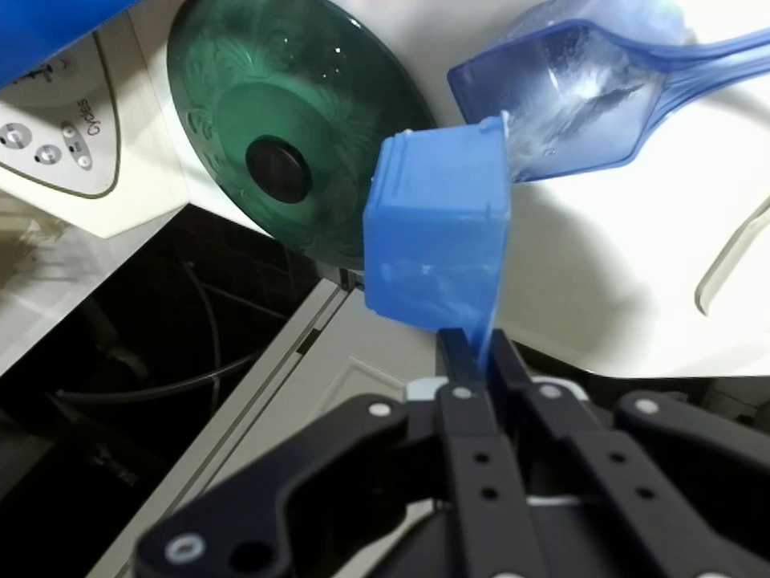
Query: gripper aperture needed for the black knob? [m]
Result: Approximately 0.052 m.
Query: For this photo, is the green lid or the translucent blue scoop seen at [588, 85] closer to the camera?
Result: The translucent blue scoop.
